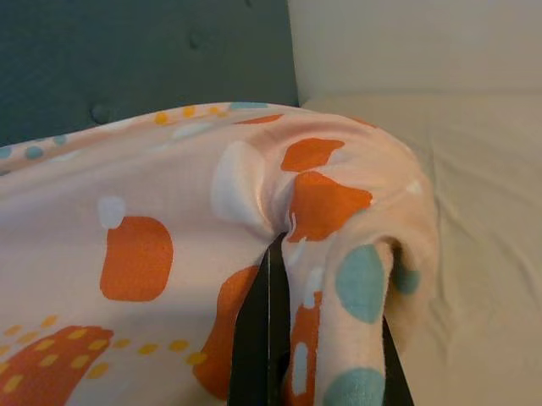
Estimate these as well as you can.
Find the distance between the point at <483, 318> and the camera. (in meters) From the viewpoint of this photo, the point at <483, 318> is 0.376 meters away.
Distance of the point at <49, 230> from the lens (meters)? The point at <49, 230> appears at a camera distance of 0.128 meters.
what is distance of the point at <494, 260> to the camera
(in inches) The z-distance from the camera to the point at <494, 260> is 17.2 inches.
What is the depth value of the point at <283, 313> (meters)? The camera is separated from the point at <283, 313> by 0.072 meters.
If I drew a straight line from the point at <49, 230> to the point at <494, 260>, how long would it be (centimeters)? The 3D distance between the point at <49, 230> and the point at <494, 260> comes to 48.5 centimeters.
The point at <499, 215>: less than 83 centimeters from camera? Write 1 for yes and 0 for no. 1
